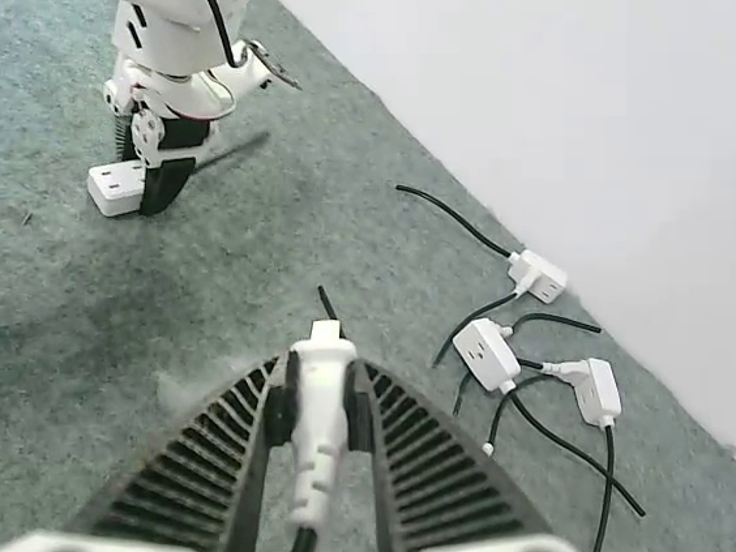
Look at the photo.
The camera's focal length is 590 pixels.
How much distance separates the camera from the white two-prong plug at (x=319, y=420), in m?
0.124
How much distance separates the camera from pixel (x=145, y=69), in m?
0.334
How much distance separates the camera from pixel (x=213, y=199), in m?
0.452
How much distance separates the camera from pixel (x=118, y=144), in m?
0.411
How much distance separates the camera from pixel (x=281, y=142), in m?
0.534
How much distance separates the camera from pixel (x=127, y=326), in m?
0.356
